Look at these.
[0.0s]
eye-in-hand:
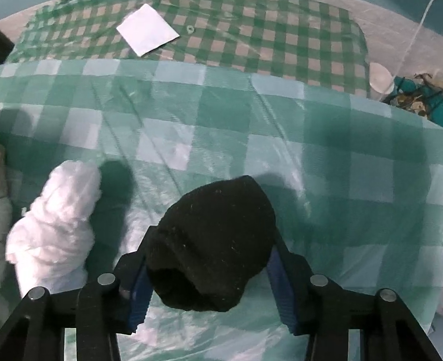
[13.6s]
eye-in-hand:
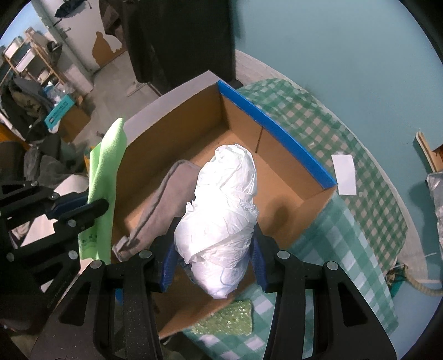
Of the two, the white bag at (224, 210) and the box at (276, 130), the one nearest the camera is the white bag.
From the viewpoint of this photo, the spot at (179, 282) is 24 cm away.
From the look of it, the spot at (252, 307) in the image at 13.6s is 22 cm from the camera.
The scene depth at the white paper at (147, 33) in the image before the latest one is 53 cm.
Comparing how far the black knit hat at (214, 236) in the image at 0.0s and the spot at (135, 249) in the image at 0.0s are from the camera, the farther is the spot at (135, 249) in the image at 0.0s.
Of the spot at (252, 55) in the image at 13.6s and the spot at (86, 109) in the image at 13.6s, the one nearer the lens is the spot at (252, 55) in the image at 13.6s.
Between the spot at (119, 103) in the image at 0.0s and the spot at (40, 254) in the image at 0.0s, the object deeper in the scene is the spot at (119, 103) in the image at 0.0s.
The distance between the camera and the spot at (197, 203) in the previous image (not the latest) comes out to 10 cm.
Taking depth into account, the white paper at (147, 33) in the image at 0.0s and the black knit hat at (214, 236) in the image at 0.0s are 62 cm apart.
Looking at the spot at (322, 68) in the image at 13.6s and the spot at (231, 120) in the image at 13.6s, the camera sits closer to the spot at (231, 120) in the image at 13.6s.
